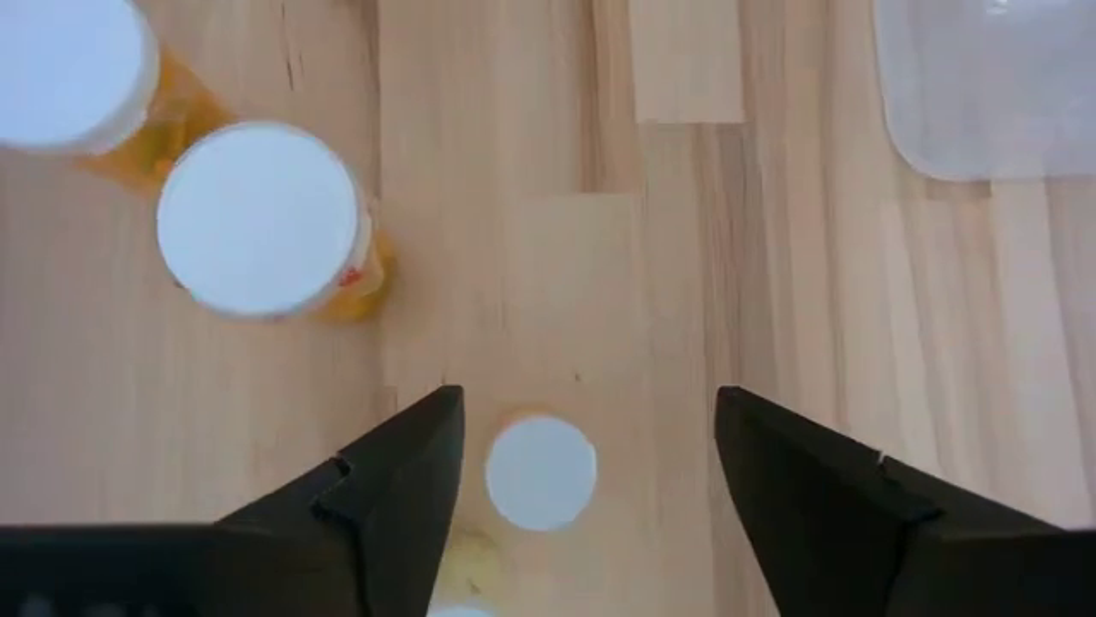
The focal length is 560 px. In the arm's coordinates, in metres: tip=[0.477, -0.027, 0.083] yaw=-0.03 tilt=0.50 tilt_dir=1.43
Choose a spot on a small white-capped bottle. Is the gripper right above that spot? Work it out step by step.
Small white-capped bottle: pixel (543, 473)
Going straight down, the gripper lands at: (559, 398)
Gap right in the picture ≈ -0.009 m
Gap up in the picture ≈ -0.016 m
Picture right, in the arm's axes = (cos(yaw), sin(yaw)) = (cos(-0.03), sin(-0.03)) = (1.000, -0.030)
Picture up, in the arm's axes = (-sin(yaw), cos(yaw)) = (0.030, 1.000)
Move = gap right × picture right + gap up × picture up = -0.009 × (1.000, -0.030) + (-0.016) × (0.030, 1.000) = (-0.009, -0.016) m
Target = tip + move = (0.477, -0.027) + (-0.009, -0.016) = (0.468, -0.043) m
Length of the move = √((-0.009)² + (-0.016)²) = 0.018 m
Lined up (within 0.02 m)? 0.018 < 0.02, so yes
